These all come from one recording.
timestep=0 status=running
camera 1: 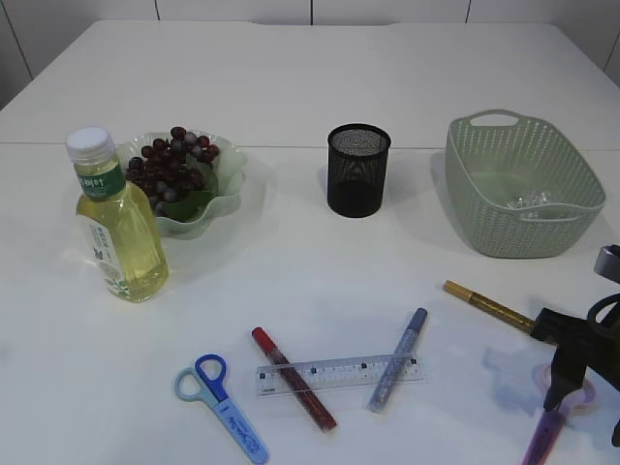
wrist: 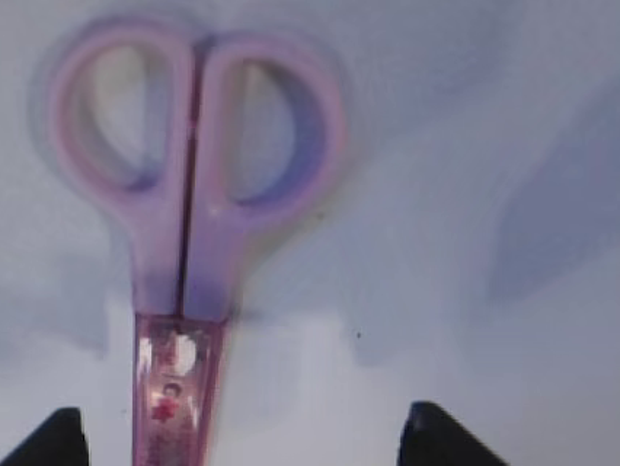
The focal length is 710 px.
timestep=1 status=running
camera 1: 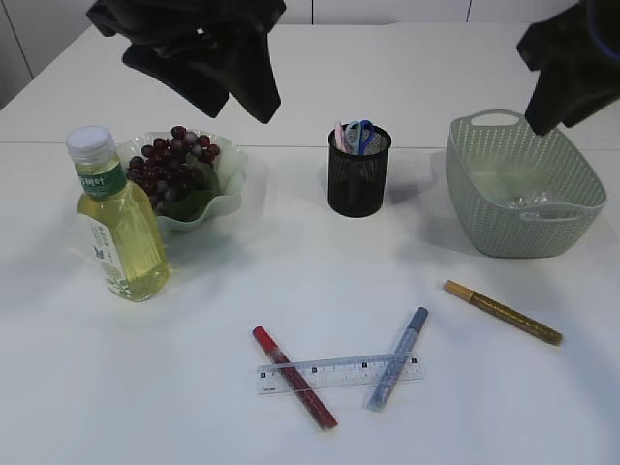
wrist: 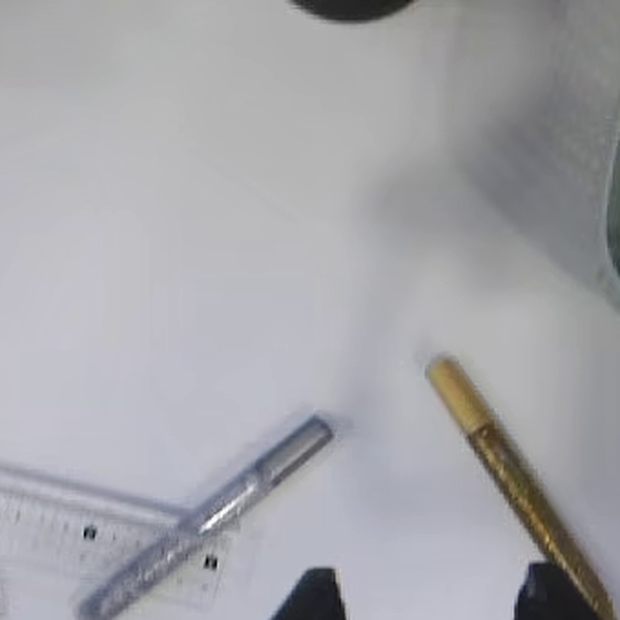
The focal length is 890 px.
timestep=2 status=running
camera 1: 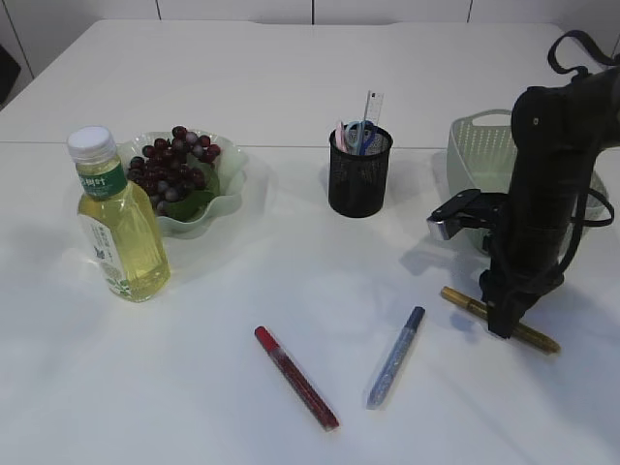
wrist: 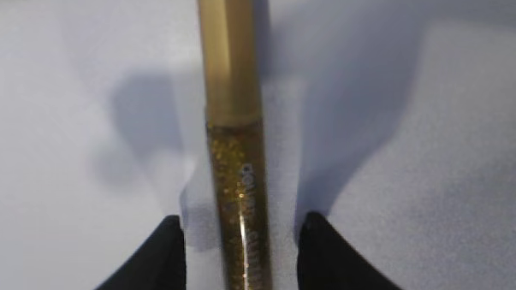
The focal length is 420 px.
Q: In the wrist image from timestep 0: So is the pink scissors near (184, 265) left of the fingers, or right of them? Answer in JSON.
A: {"answer": "left"}
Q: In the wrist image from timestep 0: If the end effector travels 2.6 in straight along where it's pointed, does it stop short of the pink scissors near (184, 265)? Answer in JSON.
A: {"answer": false}
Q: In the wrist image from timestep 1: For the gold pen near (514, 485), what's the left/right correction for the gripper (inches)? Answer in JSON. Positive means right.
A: {"right_in": 1.6}
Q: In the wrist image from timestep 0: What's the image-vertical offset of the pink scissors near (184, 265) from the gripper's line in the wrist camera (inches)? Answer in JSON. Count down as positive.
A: {"down_in": -0.7}
